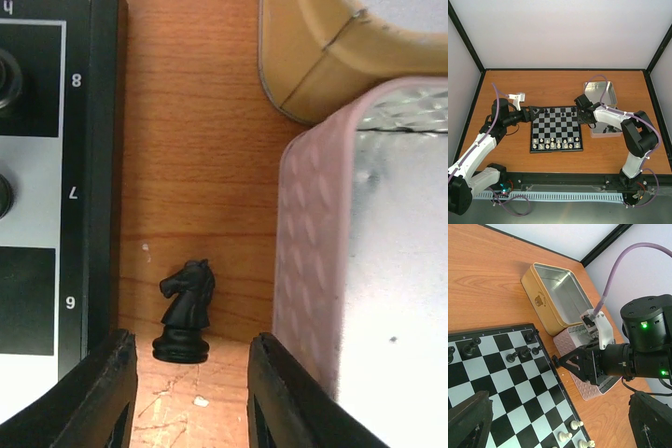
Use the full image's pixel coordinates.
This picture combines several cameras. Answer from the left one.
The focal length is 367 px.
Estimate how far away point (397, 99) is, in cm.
7.8
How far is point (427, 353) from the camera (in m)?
0.118
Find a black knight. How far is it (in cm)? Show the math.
Position in the image: (185, 313)
Edges: (179, 362), (188, 262)
Size in the image = sqrt((188 - 179)^2 + (362 - 262)^2) = 100 px
True size ≈ 3.1 cm
Depth = focal length * true size / size in the image = 367 * 3.1 / 100 = 11.4 cm
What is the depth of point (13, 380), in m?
0.106
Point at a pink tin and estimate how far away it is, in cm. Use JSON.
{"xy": [304, 281], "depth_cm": 8.9}
